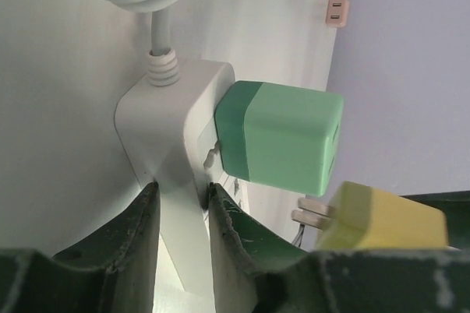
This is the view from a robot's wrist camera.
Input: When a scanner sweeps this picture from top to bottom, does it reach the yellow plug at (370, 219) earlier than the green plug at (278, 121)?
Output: No.
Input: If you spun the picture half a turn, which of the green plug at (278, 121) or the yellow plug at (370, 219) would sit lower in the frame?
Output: The green plug.
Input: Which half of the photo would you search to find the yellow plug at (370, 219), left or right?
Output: Right.
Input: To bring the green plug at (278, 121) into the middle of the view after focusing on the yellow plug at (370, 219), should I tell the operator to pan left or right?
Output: Left.
